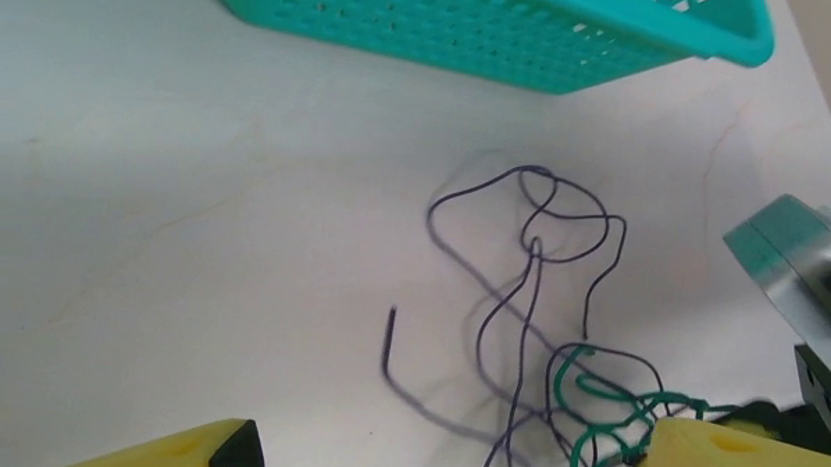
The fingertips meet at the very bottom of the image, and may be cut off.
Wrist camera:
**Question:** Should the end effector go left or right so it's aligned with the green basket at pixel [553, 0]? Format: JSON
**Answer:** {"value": "right"}

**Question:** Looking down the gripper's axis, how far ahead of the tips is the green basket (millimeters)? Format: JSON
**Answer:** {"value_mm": 118}

